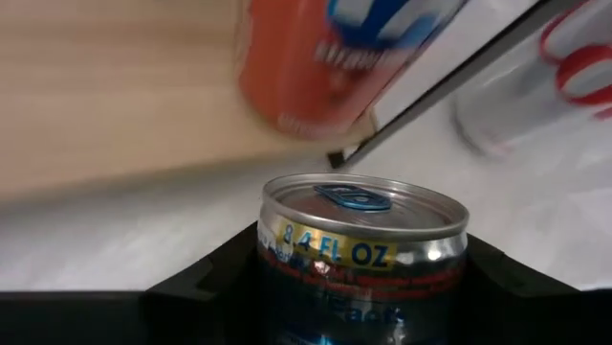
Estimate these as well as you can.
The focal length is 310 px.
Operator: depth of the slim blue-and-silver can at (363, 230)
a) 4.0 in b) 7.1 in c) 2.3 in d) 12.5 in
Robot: c) 2.3 in
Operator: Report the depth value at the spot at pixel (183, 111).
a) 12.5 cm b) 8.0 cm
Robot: a) 12.5 cm
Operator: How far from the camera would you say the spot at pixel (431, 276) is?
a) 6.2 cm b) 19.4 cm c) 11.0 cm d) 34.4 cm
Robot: a) 6.2 cm
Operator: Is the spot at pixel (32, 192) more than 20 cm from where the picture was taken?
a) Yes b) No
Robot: b) No
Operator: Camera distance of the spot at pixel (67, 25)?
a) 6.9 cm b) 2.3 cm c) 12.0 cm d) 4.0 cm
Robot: c) 12.0 cm
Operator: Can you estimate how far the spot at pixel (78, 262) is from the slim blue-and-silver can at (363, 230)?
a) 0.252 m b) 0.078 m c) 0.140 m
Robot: c) 0.140 m
